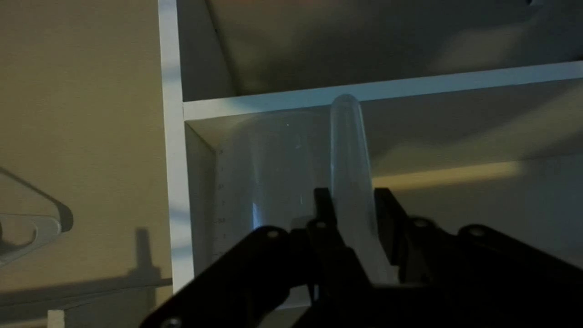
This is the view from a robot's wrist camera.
the jug at pixel x=273, y=168 depth from viewpoint = 22.2 cm
the spot at x=160, y=299 depth estimate = 57.4 cm
real distance the jug at pixel x=273, y=168 to the spot at x=411, y=172 = 43.6 cm
distance camera to the spot at x=318, y=200 = 15.3 cm
